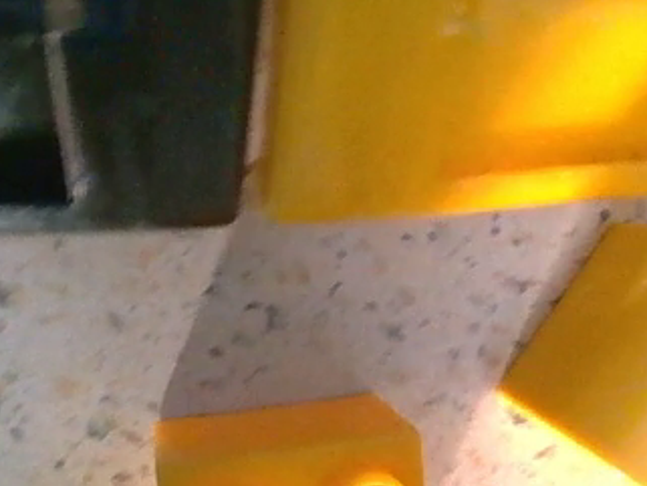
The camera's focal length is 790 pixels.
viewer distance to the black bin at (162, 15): 5.4 centimeters
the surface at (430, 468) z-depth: 11.4 centimeters
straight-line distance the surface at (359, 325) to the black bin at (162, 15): 6.5 centimeters
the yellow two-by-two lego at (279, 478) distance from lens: 8.9 centimeters
